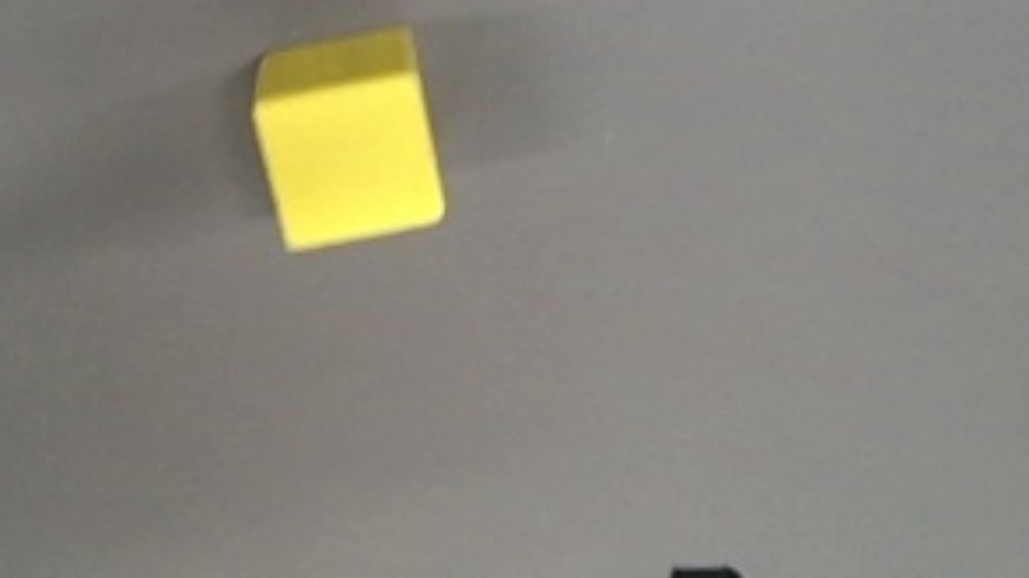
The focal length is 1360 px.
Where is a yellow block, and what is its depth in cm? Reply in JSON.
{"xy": [351, 141], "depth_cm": 40.6}
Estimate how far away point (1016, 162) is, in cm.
46.1
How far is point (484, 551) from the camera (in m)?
0.515
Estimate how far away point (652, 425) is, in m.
0.497
